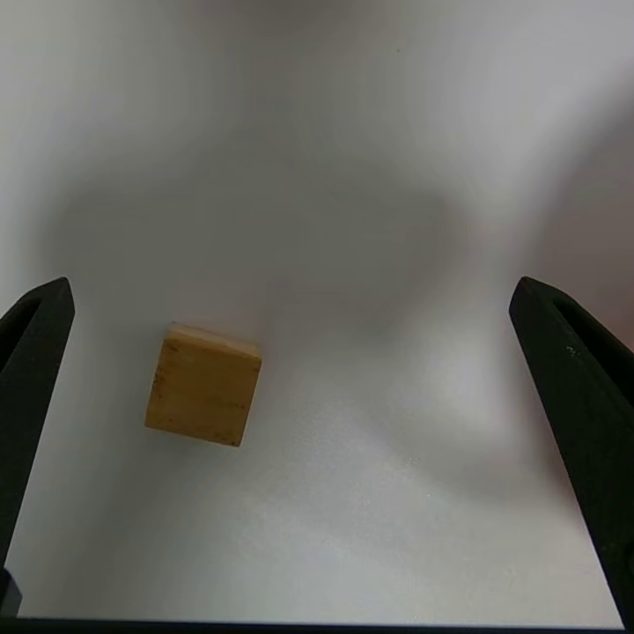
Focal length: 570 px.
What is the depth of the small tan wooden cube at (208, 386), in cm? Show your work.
Real span ≈ 2.5 cm
Edges: (154, 372), (253, 398)
Apparent span = √((253 − 154)² + (398 − 372)²) = 102 px
Depth = focal length × real span ÷ apparent span = 570 × 2.5 ÷ 102 = 14.0 cm
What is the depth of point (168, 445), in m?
0.17
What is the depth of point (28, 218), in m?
0.16
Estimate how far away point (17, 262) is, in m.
0.16
